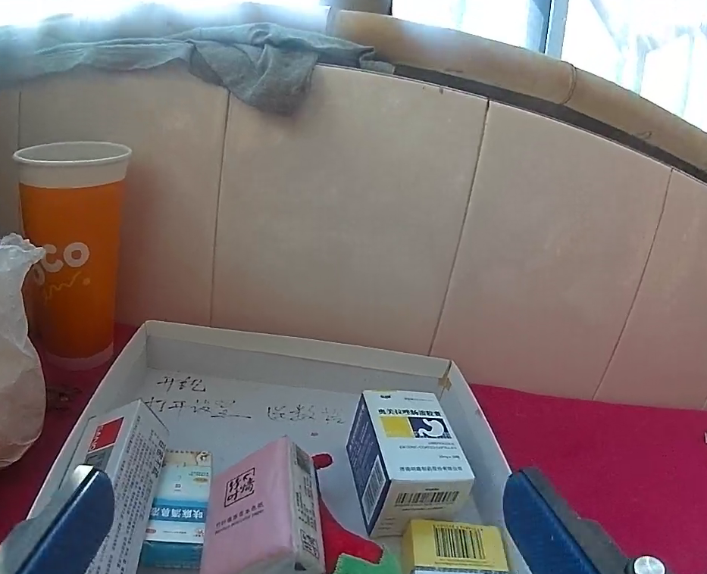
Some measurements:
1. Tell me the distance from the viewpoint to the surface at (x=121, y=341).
36 centimetres
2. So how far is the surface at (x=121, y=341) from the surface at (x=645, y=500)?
47 centimetres
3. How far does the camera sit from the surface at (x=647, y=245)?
38 centimetres
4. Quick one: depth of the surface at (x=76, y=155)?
31 centimetres
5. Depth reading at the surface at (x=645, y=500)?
30 centimetres
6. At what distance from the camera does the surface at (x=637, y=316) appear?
41 centimetres
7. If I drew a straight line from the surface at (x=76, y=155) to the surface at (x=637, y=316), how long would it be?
53 centimetres
